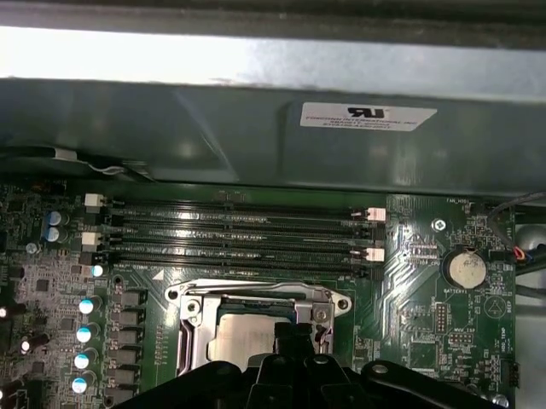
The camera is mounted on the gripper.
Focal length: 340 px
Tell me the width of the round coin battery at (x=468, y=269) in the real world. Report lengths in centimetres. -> 2.1 centimetres
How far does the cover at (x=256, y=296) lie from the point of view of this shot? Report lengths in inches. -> 7.2 inches
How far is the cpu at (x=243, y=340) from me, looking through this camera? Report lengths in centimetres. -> 17.8 centimetres
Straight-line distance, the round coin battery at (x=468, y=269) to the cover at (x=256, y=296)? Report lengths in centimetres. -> 11.6 centimetres
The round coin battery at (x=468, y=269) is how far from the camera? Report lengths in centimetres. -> 18.1 centimetres
